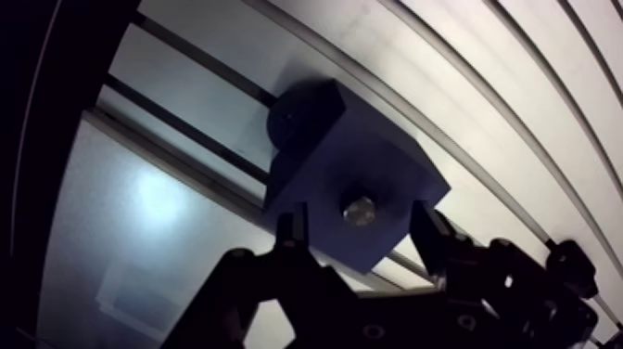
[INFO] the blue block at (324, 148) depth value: 17.0cm
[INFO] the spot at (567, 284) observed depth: 27.9cm
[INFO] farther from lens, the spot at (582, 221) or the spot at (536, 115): the spot at (582, 221)
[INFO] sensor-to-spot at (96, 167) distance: 24.0cm
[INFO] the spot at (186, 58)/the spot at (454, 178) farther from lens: the spot at (454, 178)
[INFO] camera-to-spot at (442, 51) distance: 21.9cm
